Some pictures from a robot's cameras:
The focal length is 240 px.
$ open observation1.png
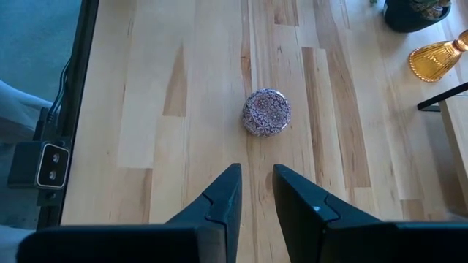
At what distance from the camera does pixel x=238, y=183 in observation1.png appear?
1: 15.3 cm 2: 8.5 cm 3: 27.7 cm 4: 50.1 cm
2
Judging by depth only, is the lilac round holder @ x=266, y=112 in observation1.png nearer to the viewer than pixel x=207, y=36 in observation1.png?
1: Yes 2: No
1
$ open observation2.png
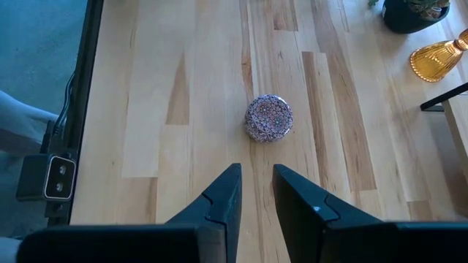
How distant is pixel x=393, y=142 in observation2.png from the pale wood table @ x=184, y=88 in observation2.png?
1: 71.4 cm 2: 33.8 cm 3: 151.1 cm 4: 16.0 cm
2
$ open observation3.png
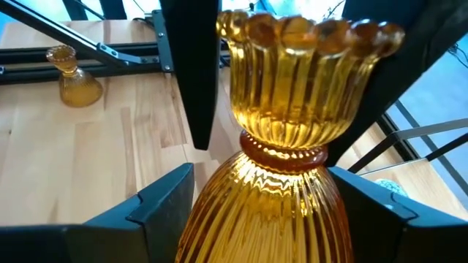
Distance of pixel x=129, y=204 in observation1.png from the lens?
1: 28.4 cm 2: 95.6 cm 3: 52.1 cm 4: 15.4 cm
1
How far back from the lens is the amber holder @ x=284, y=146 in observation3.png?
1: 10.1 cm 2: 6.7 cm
2
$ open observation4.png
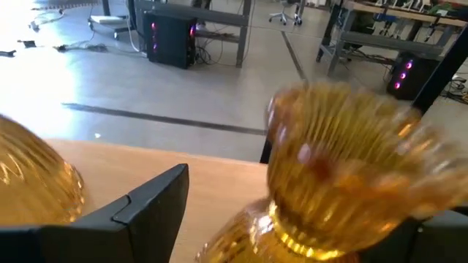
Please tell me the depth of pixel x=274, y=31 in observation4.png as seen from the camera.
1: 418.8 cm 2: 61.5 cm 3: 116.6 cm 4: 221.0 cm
1
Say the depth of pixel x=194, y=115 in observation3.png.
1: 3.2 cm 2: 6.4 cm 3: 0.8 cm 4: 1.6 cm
2
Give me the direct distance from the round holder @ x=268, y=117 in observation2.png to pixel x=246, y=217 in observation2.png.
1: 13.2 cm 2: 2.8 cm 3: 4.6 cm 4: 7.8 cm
1
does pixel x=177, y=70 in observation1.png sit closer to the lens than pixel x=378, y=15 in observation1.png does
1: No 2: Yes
2
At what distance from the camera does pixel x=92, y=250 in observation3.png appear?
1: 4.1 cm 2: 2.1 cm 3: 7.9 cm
1
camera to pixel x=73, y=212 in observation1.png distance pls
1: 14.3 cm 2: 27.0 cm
2
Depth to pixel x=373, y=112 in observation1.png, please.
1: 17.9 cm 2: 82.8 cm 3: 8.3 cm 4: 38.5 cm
4
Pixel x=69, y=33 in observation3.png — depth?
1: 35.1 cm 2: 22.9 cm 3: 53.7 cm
1
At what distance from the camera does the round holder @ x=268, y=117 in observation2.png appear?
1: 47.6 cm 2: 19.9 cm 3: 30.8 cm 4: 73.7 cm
3
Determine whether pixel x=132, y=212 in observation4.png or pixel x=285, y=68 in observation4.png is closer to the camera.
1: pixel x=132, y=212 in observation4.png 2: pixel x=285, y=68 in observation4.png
1
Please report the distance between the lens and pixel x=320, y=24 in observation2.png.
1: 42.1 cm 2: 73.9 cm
1
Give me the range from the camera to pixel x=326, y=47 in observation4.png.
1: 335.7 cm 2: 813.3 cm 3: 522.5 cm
1
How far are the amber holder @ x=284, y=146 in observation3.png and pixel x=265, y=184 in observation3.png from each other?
1.4 cm
